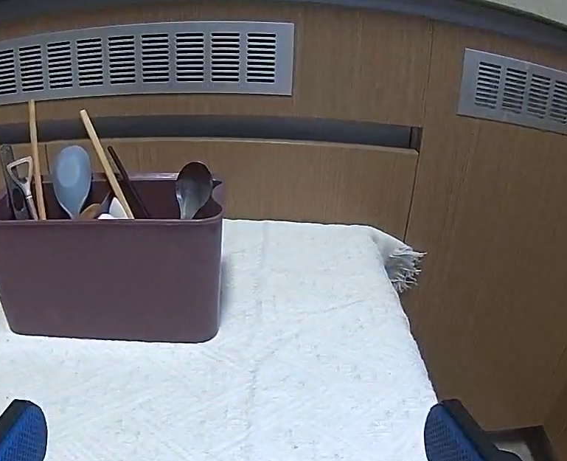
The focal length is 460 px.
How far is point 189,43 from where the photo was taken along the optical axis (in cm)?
44.7

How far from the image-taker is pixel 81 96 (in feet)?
1.529

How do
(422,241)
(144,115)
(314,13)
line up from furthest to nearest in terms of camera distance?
(422,241) > (144,115) > (314,13)

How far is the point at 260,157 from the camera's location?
508 mm

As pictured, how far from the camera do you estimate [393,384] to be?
1.012 ft

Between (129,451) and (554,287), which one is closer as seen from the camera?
(129,451)

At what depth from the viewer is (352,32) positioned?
0.449 m

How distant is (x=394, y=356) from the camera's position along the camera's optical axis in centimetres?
33.6

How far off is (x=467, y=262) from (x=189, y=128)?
0.393 metres

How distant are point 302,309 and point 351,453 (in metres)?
0.149

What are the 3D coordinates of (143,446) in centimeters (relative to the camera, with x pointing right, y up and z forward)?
(-8.3, -13.1, 24.4)

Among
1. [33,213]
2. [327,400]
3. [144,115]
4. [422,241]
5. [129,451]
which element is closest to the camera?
[129,451]

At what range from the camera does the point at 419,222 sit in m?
0.549

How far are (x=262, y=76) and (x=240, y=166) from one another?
10.6 centimetres

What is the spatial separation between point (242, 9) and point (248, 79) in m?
0.077

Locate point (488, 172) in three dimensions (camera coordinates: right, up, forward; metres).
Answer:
(0.255, 0.076, 0.522)

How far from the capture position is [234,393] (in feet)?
0.956

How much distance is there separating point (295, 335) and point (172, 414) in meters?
0.120

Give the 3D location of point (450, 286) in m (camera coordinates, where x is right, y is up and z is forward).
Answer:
(0.232, -0.073, 0.593)

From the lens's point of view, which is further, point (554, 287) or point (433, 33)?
point (554, 287)

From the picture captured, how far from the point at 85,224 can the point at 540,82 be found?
518 mm

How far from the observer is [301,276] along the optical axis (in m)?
0.429

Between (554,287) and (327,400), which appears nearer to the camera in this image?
(327,400)
